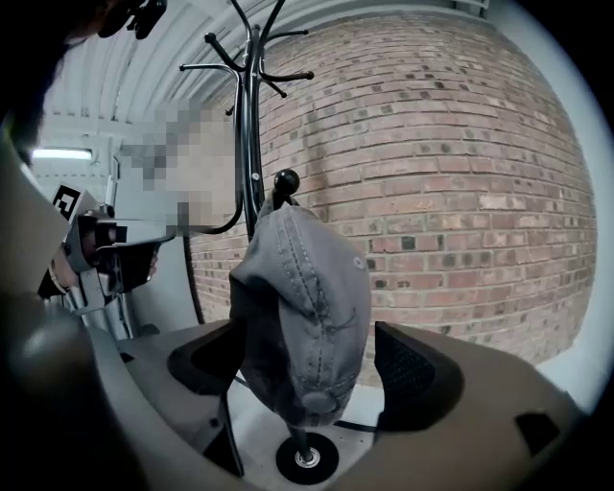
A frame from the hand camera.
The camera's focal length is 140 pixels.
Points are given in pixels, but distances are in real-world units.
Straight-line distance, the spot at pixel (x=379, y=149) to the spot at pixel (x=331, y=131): 18.7cm.
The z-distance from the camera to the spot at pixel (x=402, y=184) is 37.2cm.
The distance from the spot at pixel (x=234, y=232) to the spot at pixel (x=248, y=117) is 59.8cm.
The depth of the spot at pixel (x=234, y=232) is 69.7cm.
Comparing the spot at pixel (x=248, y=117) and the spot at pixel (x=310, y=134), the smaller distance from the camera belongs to the spot at pixel (x=248, y=117).
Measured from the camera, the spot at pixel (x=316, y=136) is 46.8cm away.
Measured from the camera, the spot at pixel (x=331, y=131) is 44.2cm away.
